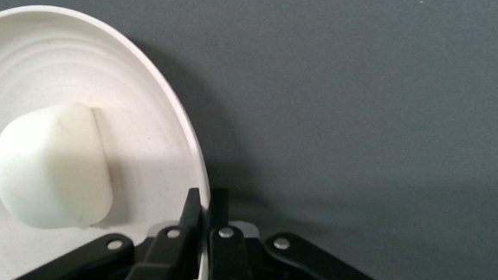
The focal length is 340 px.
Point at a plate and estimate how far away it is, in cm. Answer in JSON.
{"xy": [31, 58], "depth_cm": 18.1}
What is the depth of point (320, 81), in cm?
16.2
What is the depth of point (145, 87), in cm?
16.9
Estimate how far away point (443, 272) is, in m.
0.154
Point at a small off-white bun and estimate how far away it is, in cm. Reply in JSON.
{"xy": [52, 180], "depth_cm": 14.8}
